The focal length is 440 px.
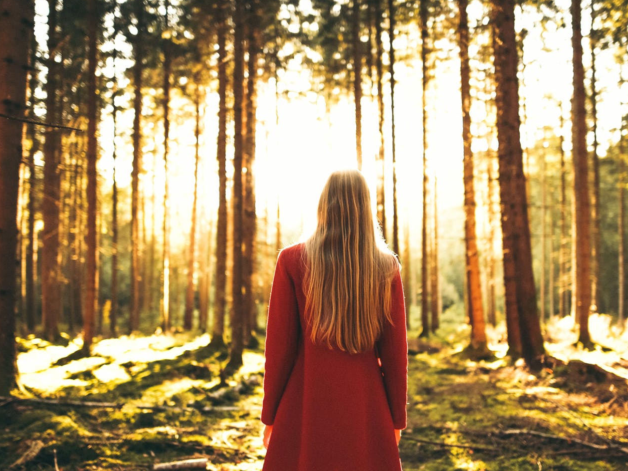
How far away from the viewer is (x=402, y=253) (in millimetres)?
25602

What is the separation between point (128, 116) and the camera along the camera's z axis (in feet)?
66.1

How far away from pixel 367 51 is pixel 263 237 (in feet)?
35.5

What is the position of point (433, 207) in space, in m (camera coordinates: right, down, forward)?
(7.04, -1.59, 25.21)

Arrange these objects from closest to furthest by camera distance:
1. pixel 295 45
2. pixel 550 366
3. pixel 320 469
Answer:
1. pixel 320 469
2. pixel 550 366
3. pixel 295 45

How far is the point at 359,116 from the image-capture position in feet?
52.4

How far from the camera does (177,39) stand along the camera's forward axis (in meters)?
16.3

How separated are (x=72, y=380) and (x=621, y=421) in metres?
10.1

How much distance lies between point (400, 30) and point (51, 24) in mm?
11018

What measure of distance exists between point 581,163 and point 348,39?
9.52 metres

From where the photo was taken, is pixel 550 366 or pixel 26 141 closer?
pixel 550 366

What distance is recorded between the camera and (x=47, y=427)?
5677 millimetres

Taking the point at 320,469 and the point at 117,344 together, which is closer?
the point at 320,469

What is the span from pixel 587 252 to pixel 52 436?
13.3 metres

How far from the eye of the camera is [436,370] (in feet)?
38.0

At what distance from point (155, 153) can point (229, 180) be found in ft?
27.1

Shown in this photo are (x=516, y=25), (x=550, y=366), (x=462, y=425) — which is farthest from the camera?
(x=516, y=25)

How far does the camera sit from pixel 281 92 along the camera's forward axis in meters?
20.5

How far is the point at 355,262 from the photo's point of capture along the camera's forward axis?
7.44 ft

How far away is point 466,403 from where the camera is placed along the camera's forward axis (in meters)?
7.74

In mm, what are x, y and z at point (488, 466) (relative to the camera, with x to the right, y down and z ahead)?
(2069, 2725, 4874)

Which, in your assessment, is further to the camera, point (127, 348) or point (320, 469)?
point (127, 348)

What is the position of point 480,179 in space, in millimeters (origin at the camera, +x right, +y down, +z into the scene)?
(5827, -1922, 14891)
